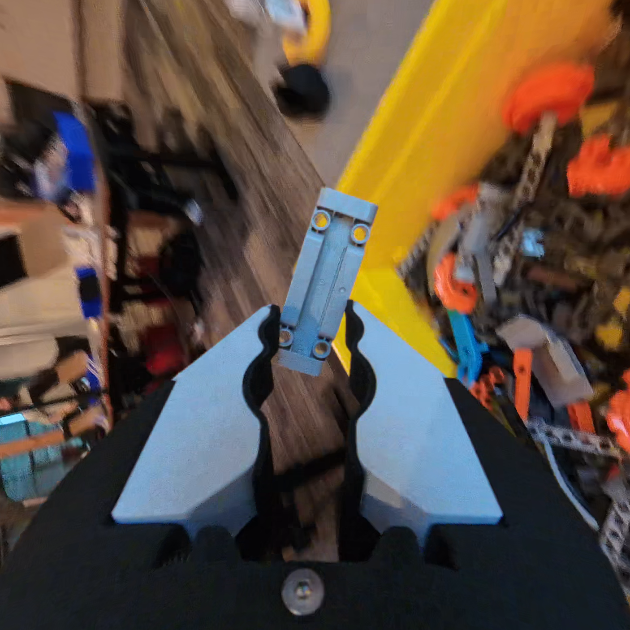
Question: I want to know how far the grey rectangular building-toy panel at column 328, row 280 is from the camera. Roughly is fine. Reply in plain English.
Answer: Measured from the camera, the grey rectangular building-toy panel at column 328, row 280 is 14 cm away.

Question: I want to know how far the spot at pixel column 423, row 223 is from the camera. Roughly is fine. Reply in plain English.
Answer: Measured from the camera, the spot at pixel column 423, row 223 is 27 cm away.

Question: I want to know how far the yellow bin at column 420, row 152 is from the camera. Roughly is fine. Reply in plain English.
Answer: Measured from the camera, the yellow bin at column 420, row 152 is 21 cm away.

